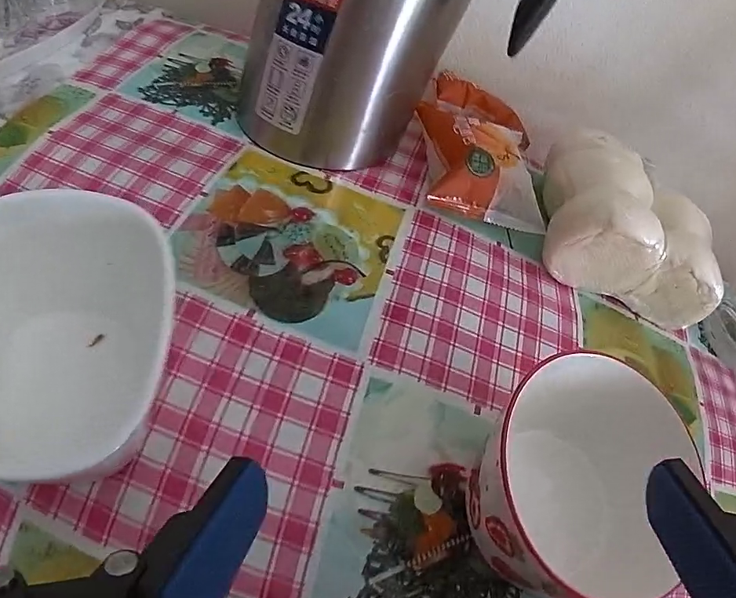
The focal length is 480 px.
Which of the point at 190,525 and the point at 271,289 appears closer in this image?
the point at 190,525

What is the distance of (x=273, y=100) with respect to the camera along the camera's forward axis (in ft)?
0.917

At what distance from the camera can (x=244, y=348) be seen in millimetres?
221

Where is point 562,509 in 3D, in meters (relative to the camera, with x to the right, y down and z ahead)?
(0.095, 0.107, 0.212)

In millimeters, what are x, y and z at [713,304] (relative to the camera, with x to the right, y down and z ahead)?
(246, 0, 282)

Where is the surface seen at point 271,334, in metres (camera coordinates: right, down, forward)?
(-0.047, 0.017, 0.229)

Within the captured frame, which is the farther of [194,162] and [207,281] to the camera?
[194,162]

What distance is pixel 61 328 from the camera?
19.5 centimetres

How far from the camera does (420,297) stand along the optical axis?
26.8cm

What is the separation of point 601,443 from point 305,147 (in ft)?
0.809

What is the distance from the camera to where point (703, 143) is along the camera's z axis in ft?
1.194

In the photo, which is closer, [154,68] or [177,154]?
[177,154]

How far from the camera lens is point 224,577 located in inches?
3.32

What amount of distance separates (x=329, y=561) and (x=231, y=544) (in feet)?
0.330

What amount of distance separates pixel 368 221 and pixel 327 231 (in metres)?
0.029

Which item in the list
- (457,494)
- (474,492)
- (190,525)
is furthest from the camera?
(457,494)

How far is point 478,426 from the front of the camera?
23.1 cm

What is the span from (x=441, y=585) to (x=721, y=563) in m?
0.145

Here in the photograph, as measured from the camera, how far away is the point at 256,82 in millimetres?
281

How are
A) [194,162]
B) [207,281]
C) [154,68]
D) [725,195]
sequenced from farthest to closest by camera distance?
1. [725,195]
2. [154,68]
3. [194,162]
4. [207,281]

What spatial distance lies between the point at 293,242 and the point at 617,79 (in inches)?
12.59

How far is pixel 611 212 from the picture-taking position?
26.6cm

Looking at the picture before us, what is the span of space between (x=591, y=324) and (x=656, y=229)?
79 millimetres
